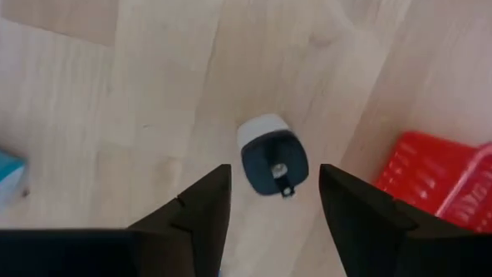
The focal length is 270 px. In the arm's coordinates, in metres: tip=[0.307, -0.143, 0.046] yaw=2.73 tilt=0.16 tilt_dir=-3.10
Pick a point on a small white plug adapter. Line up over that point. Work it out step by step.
Small white plug adapter: pixel (268, 157)
Going straight down, the gripper lands at: (272, 168)
Error right in the picture ~ -0.001 m
Error up in the picture ~ 0.005 m
Picture right, in the arm's axes = (cos(yaw), sin(yaw)) = (cos(2.73), sin(2.73)) = (-0.916, 0.400)
Picture up, in the arm's axes = (-sin(yaw), cos(yaw)) = (-0.400, -0.916)
Move = error right * picture right + error up * picture up = -0.001 * (-0.916, 0.400) + 0.005 * (-0.400, -0.916) = (-0.001, -0.005) m
Target = tip + move = (0.307, -0.143) + (-0.001, -0.005) = (0.306, -0.148) m
Distance to move = sqrt((-0.001)**2 + (-0.005)**2) = 0.005 m
Lined up to begin with (within 0.02 m)? 0.005 < 0.02, so yes
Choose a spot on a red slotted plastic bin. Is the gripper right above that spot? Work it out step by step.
Red slotted plastic bin: pixel (447, 185)
Going straight down, the gripper lands at: (272, 168)
Error right in the picture ~ 0.075 m
Error up in the picture ~ -0.007 m
Picture right, in the arm's axes = (cos(yaw), sin(yaw)) = (cos(2.73), sin(2.73)) = (-0.916, 0.400)
Picture up, in the arm's axes = (-sin(yaw), cos(yaw)) = (-0.400, -0.916)
Move = error right * picture right + error up * picture up = 0.075 * (-0.916, 0.400) + (-0.007) * (-0.400, -0.916) = (-0.066, 0.036) m
Target = tip + move = (0.307, -0.143) + (-0.066, 0.036) = (0.241, -0.107) m
Distance to move = sqrt((-0.066)**2 + 0.036**2) = 0.075 m
Lined up (within 0.02 m)? 0.075 >= 0.02, so no
